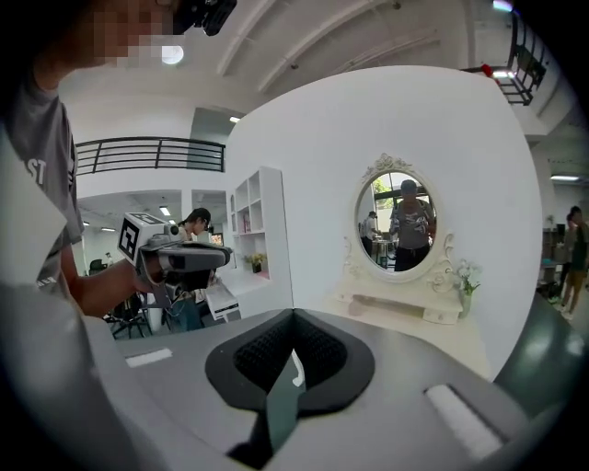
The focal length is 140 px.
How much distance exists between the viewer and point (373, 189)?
2.508 ft

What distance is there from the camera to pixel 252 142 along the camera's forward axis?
6.206 ft

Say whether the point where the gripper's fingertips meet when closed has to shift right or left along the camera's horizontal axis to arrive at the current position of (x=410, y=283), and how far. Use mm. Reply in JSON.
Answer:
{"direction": "right", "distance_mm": 658}

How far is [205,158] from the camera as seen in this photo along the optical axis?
290.4 centimetres

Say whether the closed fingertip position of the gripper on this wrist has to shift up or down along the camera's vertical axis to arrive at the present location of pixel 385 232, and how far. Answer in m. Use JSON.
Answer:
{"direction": "up", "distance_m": 0.080}

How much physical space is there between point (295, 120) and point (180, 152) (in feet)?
10.372

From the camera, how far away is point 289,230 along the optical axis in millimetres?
1429

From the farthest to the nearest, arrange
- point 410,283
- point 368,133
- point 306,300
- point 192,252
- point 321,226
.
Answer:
point 306,300 > point 321,226 > point 368,133 > point 410,283 > point 192,252

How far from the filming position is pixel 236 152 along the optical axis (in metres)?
2.391

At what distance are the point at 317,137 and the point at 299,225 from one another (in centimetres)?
80.5

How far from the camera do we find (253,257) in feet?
5.280

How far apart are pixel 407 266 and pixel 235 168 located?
2987 millimetres

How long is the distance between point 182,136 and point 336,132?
3897 mm

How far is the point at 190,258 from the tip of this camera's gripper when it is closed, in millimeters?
147

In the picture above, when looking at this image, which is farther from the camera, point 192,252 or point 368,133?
point 368,133

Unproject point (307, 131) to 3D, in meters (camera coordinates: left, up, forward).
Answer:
(-0.120, 0.973, 1.097)

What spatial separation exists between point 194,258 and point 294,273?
1.314m

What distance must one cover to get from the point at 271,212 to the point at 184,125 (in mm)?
3913

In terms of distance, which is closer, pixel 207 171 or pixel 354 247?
pixel 354 247

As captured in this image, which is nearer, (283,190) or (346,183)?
(346,183)

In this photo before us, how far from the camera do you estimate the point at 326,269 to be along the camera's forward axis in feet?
3.631

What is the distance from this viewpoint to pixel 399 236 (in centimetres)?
68.4

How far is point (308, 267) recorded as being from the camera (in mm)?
1266

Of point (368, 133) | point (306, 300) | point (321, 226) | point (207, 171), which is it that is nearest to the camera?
point (368, 133)

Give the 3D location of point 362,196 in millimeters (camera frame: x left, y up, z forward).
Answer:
(-429, 258, 818)

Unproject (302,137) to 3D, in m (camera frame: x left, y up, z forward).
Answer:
(-0.071, 0.942, 1.154)

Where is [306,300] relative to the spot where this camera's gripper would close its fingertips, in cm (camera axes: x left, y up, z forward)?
(-12.8, -58.2, 120.9)
